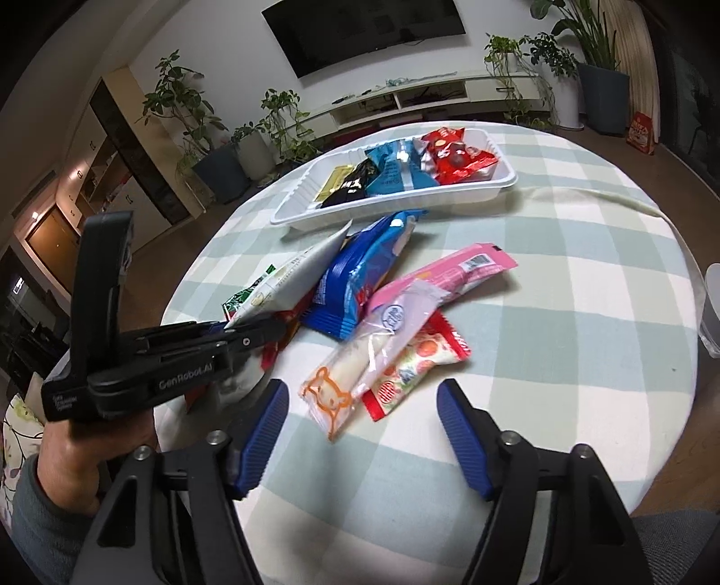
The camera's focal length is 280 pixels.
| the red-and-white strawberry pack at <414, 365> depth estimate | 6.2 inches |
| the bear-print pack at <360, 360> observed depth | 6.4 inches |
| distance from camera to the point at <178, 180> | 88.8 inches |
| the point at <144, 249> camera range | 119.9 inches |
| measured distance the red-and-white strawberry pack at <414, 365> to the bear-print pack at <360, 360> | 1.3 inches |
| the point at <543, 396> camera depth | 5.0 inches |
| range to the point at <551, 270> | 6.9 inches |
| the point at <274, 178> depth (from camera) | 80.1 inches |
